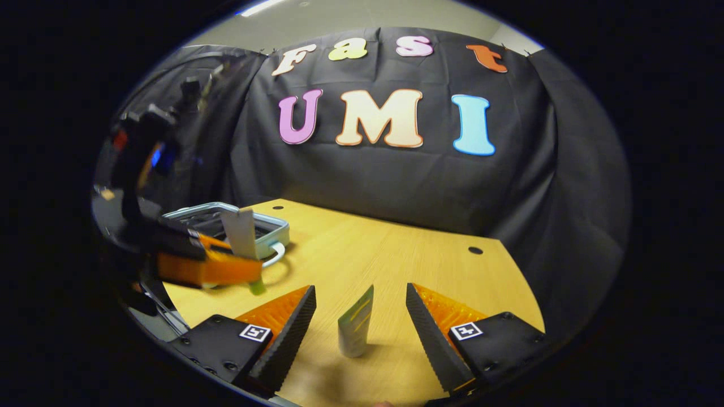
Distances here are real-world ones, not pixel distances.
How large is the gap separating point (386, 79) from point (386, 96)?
0.115m

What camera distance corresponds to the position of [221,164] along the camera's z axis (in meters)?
0.868

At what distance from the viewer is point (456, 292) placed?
13.04 inches

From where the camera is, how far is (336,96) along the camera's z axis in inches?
27.18

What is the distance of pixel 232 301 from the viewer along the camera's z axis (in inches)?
9.90

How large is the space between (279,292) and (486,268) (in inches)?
21.63

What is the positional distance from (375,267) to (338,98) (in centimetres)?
80.9

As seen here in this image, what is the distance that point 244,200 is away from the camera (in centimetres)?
101.6

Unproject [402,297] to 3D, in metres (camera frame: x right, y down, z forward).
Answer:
(0.085, 0.211, 0.329)

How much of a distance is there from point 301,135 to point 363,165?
14.16 inches

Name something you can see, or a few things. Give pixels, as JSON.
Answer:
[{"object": "bigger tube", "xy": [356, 321]}]

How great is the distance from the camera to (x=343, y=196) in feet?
2.667

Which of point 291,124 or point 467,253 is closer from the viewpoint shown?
point 467,253

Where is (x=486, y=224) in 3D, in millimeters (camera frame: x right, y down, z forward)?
(534, 75, 637)

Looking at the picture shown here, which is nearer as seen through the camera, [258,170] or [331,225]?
[331,225]

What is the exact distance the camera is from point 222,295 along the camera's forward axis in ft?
0.840

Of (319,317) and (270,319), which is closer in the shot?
(270,319)

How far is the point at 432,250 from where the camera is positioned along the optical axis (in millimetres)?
531
